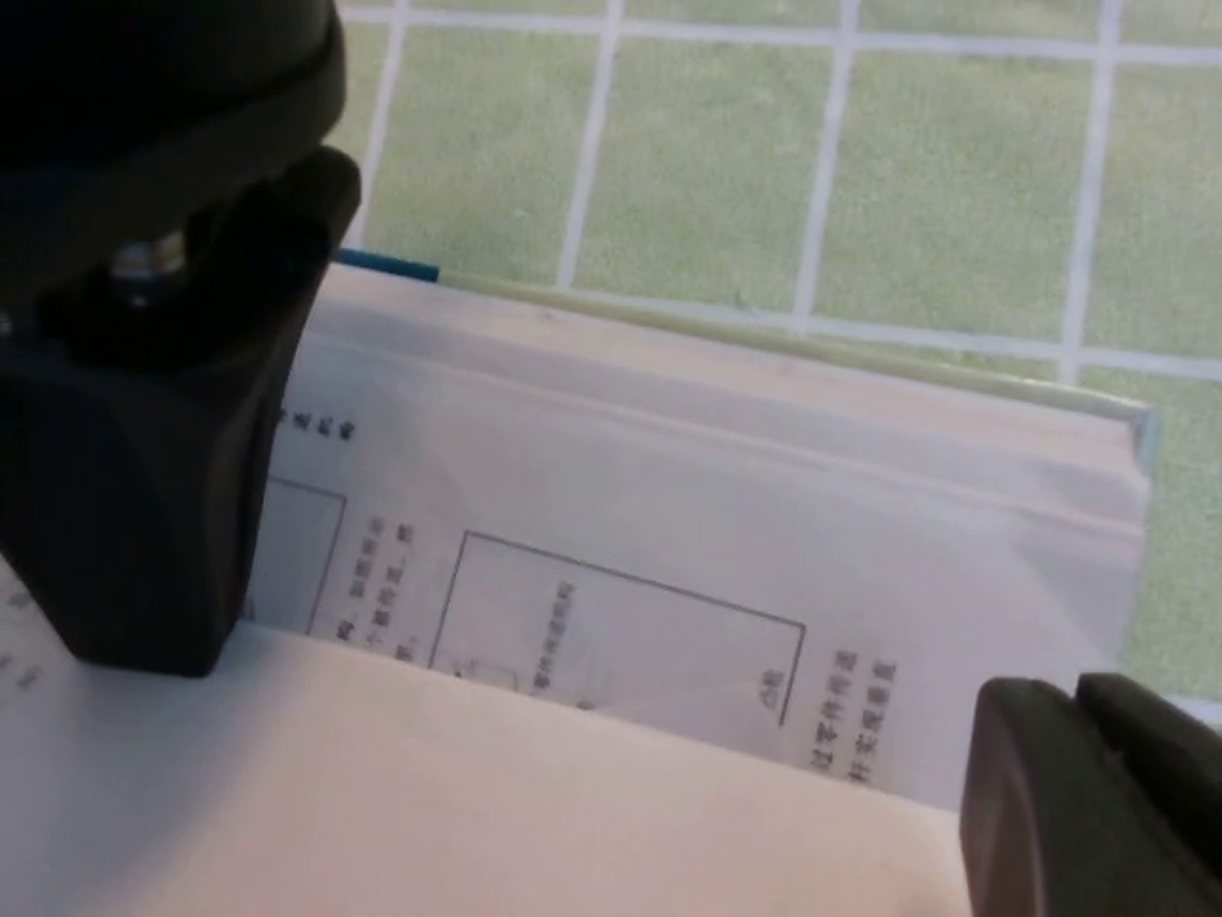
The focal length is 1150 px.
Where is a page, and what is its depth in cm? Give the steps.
Position in the image: (592, 554)
Endpoints: (648, 724), (728, 431)
Size in the image = sqrt((728 - 648)^2 + (724 - 431)^2) = 304 px
Real size ≈ 4.6 cm
Depth = focal length * real size / size in the image = 1150 * 4.6 / 304 = 17.4 cm
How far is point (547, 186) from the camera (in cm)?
21.6
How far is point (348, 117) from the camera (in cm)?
22.9
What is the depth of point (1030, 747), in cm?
9.5
